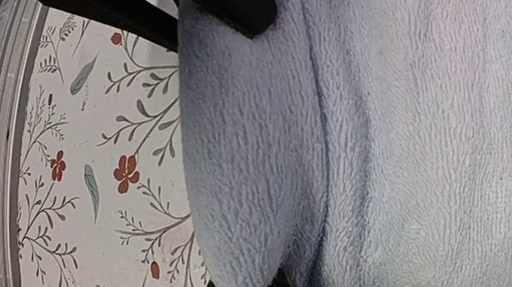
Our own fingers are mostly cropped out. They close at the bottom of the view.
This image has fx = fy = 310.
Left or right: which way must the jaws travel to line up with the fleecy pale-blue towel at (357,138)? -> right
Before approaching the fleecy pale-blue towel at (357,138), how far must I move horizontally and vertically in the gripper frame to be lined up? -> 3.5 cm right, 4.3 cm up
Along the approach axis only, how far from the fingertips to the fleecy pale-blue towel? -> about 2.1 cm
